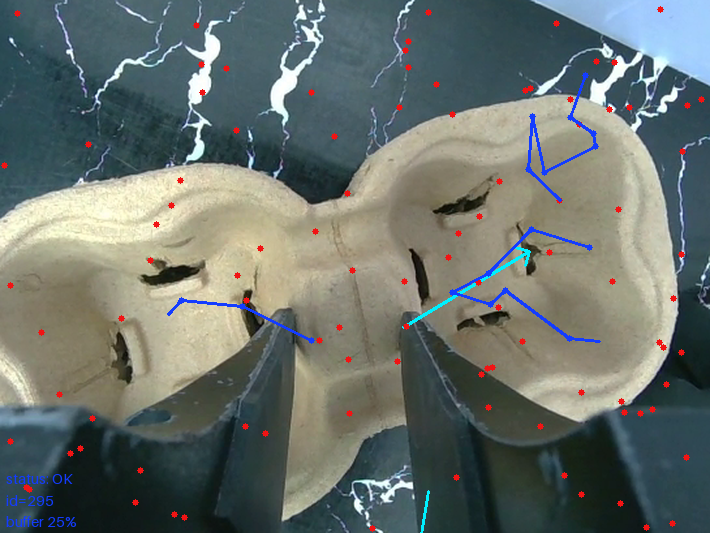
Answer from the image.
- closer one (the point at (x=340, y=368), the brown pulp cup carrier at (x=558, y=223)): point at (x=340, y=368)
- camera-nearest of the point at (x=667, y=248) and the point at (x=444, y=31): point at (x=667, y=248)
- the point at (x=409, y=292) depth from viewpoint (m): 0.146
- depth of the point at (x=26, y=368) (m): 0.136
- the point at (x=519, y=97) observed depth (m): 0.226
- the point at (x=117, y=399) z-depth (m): 0.164
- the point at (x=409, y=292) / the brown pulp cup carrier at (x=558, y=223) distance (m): 0.068
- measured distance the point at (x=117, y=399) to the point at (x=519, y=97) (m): 0.201
